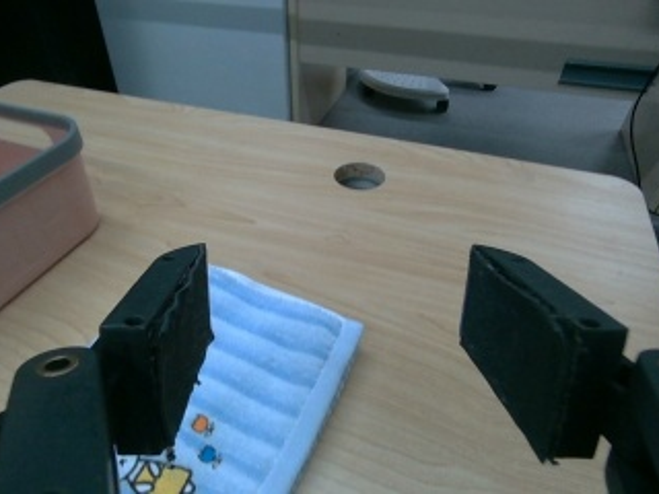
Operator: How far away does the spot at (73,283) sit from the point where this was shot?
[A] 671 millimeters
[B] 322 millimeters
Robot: [B] 322 millimeters
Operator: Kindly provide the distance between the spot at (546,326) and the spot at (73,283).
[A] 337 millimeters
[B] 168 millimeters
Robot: [A] 337 millimeters
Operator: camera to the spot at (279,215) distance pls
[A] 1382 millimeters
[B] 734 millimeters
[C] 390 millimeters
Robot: [C] 390 millimeters
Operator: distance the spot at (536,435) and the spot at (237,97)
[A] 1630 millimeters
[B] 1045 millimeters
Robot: [A] 1630 millimeters
